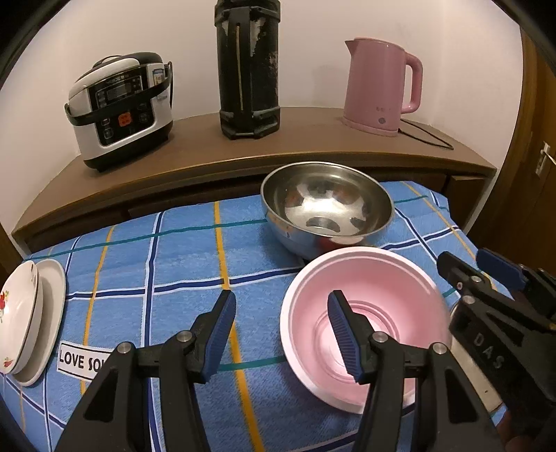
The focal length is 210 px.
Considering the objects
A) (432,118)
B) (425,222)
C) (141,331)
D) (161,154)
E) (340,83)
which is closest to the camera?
(141,331)

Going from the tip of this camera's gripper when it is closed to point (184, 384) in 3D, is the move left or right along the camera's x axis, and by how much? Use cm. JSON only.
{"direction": "left", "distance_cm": 2.9}

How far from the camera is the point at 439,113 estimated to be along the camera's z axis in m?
0.61

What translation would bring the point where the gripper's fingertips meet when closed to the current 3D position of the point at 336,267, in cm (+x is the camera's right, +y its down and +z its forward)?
(4.1, -1.5, 1.7)

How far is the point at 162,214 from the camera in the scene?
0.26 meters

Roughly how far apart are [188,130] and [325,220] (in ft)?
1.26

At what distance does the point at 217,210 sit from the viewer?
0.26 m

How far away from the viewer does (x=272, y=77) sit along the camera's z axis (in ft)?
0.94

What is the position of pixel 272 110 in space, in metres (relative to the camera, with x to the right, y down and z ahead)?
(-0.013, -0.223, 0.324)

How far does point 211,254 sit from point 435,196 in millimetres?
412

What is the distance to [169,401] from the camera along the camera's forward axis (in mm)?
41

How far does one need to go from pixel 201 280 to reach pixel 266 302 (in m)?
0.07

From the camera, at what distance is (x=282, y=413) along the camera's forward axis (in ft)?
0.37

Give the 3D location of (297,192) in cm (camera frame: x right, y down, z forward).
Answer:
(1.9, -5.1, 22.7)

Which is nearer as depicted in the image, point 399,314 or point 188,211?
point 399,314

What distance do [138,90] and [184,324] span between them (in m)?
0.36

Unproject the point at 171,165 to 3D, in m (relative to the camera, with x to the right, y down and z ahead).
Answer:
(-0.157, -0.107, 0.268)

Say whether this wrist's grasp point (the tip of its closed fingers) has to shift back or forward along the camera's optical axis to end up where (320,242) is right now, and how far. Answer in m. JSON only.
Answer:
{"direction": "forward", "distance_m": 0.030}

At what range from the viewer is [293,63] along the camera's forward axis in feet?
1.58

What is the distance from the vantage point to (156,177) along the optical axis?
0.827 ft

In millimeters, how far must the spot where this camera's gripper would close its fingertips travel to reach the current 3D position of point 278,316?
47

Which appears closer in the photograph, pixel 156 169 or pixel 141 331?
pixel 141 331

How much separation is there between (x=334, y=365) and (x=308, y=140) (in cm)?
32.5

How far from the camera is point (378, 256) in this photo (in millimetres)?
148

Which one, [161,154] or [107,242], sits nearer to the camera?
[107,242]

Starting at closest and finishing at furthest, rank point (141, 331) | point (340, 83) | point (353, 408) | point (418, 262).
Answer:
point (353, 408) → point (141, 331) → point (418, 262) → point (340, 83)

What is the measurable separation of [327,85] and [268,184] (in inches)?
22.98
